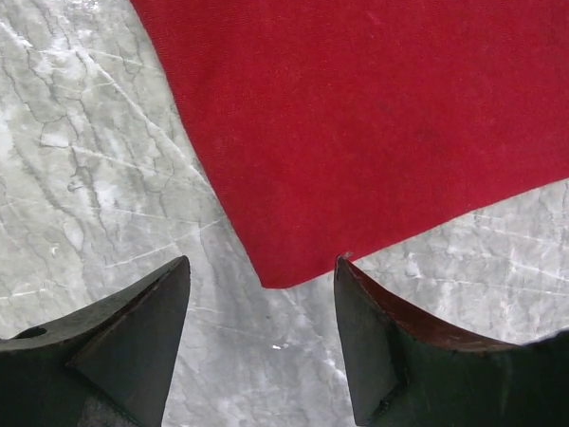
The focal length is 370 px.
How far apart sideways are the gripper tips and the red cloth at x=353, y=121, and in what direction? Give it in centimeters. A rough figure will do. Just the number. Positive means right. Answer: +4
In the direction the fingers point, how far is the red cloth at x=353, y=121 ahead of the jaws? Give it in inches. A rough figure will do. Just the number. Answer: 2
